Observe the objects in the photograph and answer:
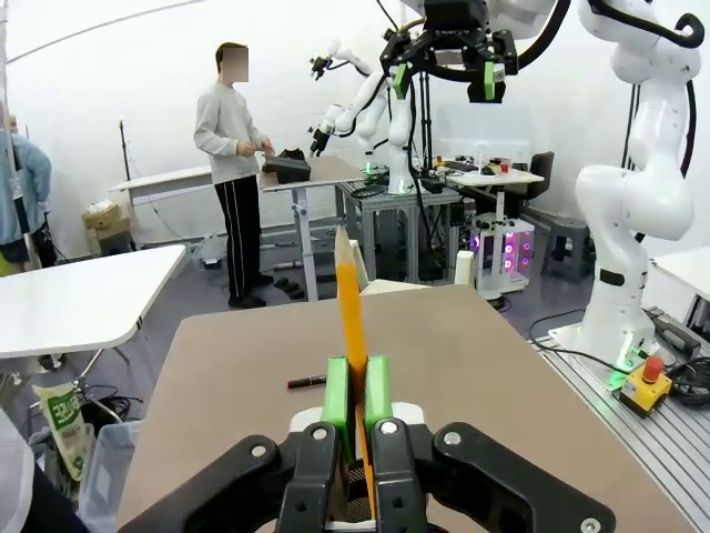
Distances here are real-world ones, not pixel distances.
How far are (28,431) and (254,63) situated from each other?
370.3 centimetres

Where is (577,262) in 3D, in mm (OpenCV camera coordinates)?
(1800, -108, 2966)

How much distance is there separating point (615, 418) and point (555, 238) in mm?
2849

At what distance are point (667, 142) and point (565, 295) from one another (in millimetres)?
2504

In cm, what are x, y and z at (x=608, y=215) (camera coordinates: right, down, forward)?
(46.7, -11.1, 64.4)

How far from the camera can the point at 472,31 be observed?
385 millimetres

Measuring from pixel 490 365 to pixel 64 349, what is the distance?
0.808 metres

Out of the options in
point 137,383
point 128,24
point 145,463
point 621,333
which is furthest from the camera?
point 128,24

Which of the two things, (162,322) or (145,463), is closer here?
(145,463)

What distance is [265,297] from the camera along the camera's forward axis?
9.817ft

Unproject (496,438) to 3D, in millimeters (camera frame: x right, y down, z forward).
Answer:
(169, 197, 444)

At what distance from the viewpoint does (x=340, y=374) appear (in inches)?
5.53

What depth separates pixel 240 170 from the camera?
2.382 meters

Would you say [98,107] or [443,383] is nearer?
[443,383]

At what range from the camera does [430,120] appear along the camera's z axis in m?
2.844

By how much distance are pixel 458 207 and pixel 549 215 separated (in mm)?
1431

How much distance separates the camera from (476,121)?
2.600 m

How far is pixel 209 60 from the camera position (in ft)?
11.385

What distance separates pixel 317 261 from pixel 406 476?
11.002 feet

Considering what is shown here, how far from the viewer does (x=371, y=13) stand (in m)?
3.641

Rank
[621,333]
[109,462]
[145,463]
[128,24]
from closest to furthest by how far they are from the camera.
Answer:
[145,463], [621,333], [109,462], [128,24]

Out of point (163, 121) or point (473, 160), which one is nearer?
point (473, 160)

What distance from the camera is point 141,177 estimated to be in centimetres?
372.8
